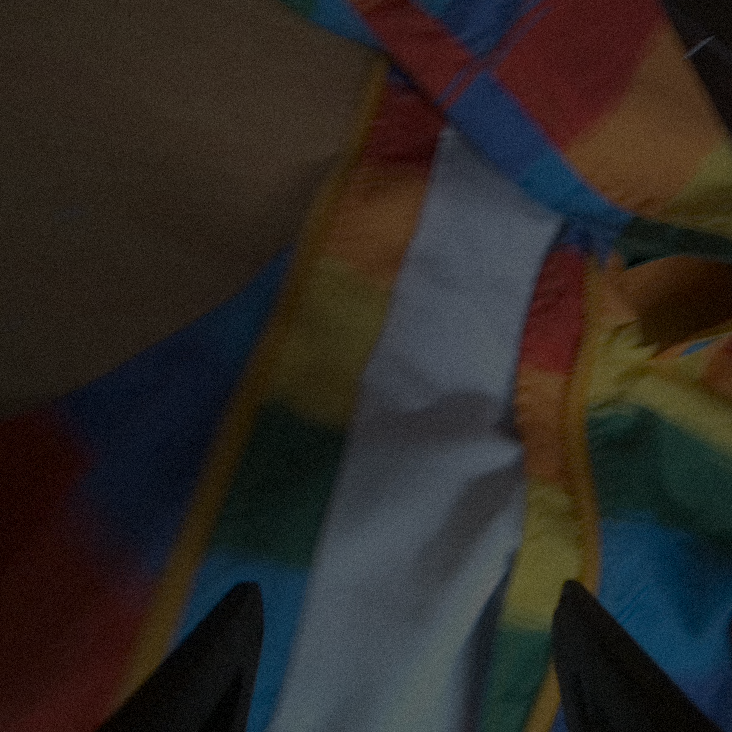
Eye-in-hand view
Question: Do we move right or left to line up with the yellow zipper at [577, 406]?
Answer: Right.

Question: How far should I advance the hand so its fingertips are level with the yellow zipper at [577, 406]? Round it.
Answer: 11 cm.

